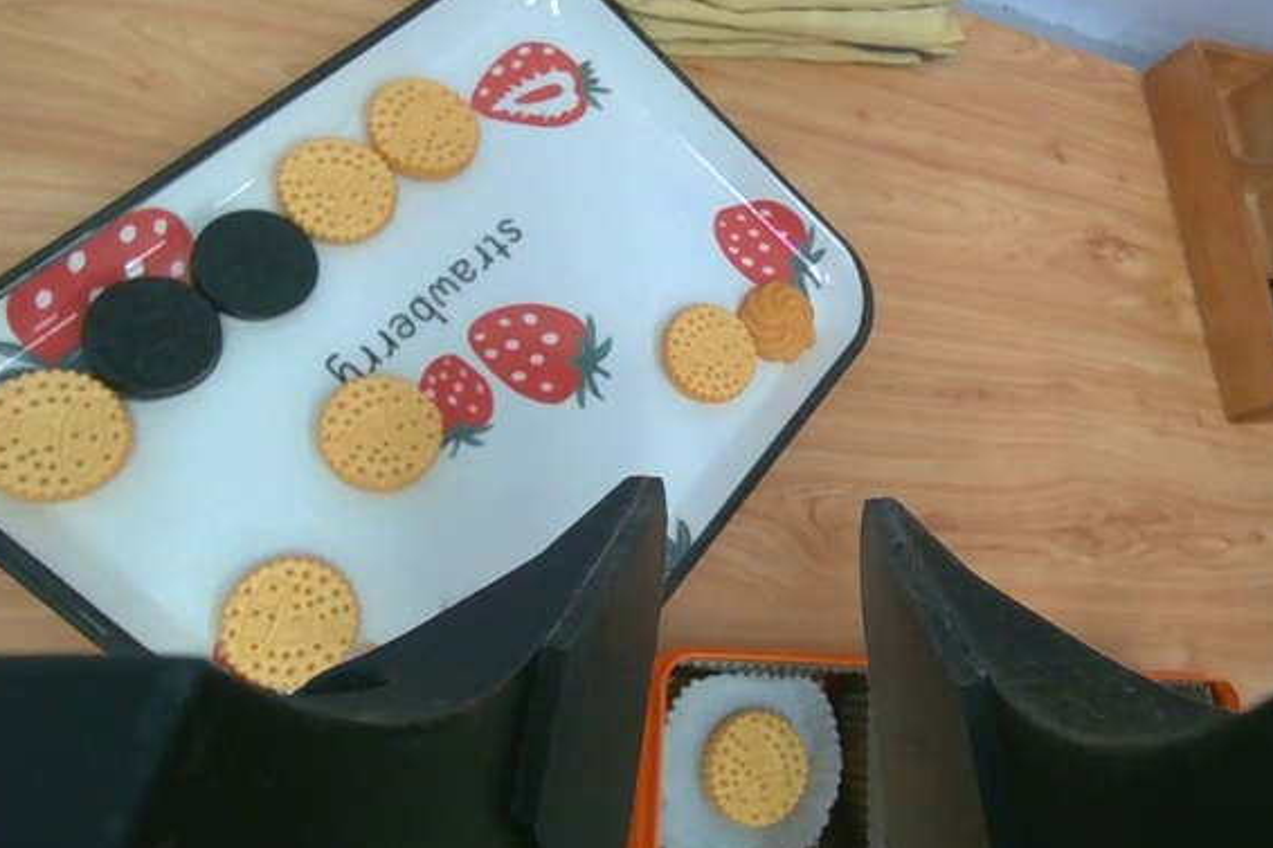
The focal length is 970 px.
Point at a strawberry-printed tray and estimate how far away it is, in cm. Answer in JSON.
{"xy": [615, 217], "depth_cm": 47.6}
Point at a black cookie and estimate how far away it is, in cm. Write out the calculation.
Position in the image: (250, 262)
Edge pixels: (254, 210), (254, 318)
Span in pixels = 318 − 210 = 108 px
Real span ≈ 4.5 cm
Distance = focal length × real span / span in pixels = 970 × 4.5 / 108 = 40.4 cm
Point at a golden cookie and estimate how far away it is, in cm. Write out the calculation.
Position in the image: (52, 428)
Edge pixels: (31, 373), (71, 495)
Span in pixels = √((71 − 31)² + (495 − 373)²) = 128 px
Real span ≈ 4.7 cm
Distance = focal length × real span / span in pixels = 970 × 4.7 / 128 = 35.6 cm
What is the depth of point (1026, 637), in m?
0.087
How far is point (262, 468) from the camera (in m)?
0.377
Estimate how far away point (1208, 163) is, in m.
0.653
